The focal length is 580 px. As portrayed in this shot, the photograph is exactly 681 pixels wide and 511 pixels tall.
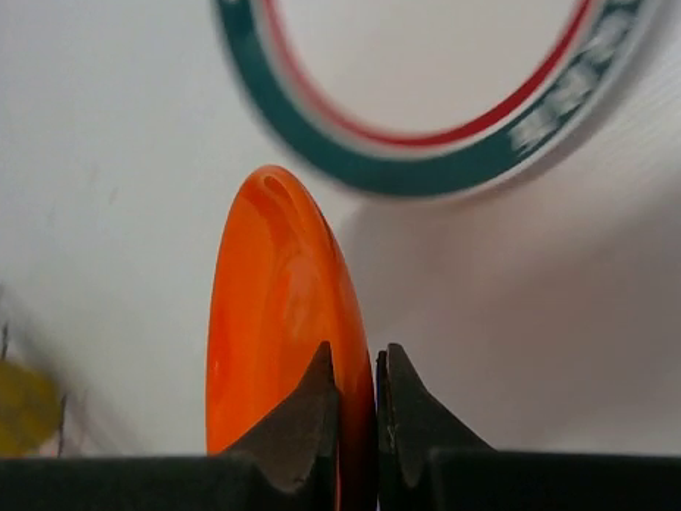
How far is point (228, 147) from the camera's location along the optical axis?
0.337 metres

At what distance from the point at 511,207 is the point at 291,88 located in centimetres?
11.7

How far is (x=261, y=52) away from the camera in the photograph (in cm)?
27.9

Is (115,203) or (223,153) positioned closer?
(223,153)

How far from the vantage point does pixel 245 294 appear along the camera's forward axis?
0.693ft

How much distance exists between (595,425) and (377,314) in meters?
0.113

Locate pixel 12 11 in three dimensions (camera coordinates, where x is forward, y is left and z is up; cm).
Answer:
(46.0, 25.7, 19.2)

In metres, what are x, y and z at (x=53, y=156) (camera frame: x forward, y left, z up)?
(0.468, 0.230, 0.079)

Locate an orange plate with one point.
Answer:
[272, 307]

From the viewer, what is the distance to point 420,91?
0.241m

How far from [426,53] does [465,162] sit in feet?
0.164

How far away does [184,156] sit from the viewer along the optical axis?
1.195 feet

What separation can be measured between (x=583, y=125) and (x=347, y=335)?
147mm

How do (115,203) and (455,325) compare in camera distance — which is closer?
(455,325)

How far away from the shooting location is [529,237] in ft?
0.769

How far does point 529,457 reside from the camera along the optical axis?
34 mm

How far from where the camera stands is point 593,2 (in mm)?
191

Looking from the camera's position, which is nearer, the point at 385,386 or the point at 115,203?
the point at 385,386
